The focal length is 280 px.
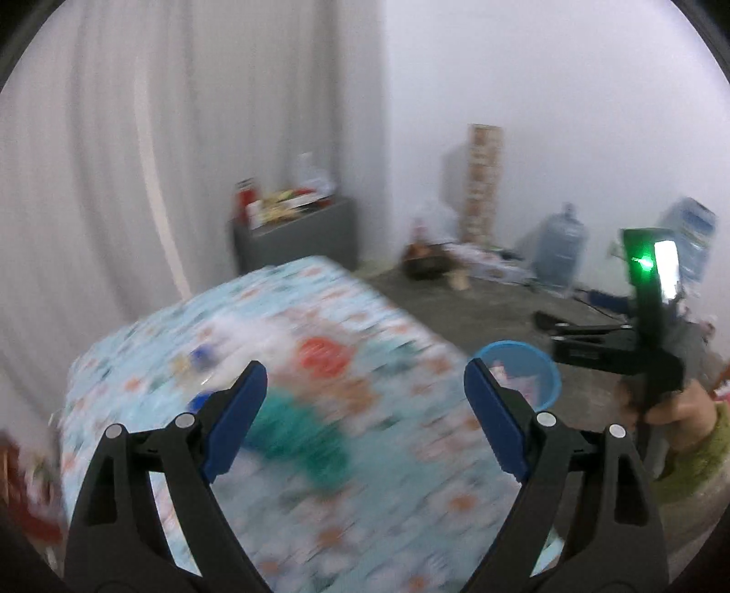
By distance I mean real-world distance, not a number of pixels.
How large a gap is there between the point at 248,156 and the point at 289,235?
459 mm

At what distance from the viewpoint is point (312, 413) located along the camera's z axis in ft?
0.90

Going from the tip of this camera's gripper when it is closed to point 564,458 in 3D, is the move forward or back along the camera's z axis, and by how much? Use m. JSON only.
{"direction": "back", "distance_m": 0.081}

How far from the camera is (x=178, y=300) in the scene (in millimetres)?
1021

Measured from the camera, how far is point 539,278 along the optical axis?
1.31 meters

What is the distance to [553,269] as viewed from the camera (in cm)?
123.1

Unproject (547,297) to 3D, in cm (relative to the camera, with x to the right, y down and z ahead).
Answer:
(94.9, 3.2, 125.1)

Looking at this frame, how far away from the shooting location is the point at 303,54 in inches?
40.00

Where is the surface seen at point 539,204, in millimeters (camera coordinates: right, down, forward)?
(977, -488, 1314)

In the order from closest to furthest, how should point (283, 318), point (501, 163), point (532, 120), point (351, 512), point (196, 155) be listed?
point (351, 512) < point (283, 318) < point (196, 155) < point (532, 120) < point (501, 163)

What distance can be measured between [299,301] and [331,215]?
2.747ft

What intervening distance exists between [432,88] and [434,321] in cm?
127.2

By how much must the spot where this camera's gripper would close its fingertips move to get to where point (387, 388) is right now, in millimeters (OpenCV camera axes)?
(26, 86, 200)

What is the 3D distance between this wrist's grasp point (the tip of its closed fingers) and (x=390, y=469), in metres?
0.18

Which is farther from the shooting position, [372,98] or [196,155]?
[372,98]

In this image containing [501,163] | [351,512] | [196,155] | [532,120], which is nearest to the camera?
[351,512]

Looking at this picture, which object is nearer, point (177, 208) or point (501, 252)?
point (177, 208)

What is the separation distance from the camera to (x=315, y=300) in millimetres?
495

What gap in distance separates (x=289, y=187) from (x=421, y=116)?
0.80 meters

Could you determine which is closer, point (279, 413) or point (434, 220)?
point (279, 413)

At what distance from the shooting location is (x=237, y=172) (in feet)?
3.58

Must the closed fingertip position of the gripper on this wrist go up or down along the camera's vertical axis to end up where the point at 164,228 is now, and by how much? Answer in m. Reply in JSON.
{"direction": "up", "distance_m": 0.283}

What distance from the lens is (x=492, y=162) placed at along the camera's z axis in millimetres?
1257

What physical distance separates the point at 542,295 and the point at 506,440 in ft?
4.88

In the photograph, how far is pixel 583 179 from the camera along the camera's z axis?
3.490 feet

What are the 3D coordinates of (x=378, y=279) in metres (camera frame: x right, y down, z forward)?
(0.061, -0.058, 1.455)

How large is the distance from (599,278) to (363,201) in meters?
1.45
